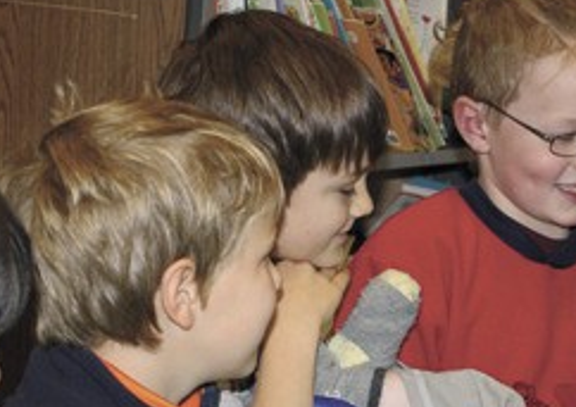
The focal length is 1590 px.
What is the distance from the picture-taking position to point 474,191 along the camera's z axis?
7.39 ft

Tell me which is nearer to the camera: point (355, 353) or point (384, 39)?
point (355, 353)

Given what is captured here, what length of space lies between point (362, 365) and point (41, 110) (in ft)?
3.72

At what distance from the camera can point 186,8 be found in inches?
102

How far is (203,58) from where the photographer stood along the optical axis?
1.95 m

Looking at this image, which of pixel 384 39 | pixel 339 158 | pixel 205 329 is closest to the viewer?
pixel 205 329

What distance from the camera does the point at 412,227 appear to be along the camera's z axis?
85.2 inches

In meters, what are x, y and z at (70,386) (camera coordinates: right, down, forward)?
(-0.20, 0.17, 1.44)

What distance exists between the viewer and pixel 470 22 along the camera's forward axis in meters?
2.34

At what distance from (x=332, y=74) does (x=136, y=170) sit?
453 mm

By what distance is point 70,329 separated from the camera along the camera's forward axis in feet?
4.91

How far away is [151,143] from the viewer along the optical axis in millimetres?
1530

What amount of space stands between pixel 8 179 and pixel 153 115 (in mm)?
154

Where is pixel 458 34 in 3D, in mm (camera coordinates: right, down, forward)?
(254, -251, 2380)

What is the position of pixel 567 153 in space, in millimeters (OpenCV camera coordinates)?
(381, -69, 2161)

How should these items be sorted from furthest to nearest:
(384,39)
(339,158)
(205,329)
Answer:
(384,39), (339,158), (205,329)

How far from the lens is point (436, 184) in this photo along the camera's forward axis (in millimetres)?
3236

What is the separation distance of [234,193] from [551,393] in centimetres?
80

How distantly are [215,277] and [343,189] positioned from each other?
43 cm

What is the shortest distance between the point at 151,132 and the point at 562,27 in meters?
0.87

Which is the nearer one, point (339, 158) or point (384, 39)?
point (339, 158)

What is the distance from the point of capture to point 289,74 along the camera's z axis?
6.18 feet

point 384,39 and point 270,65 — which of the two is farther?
point 384,39
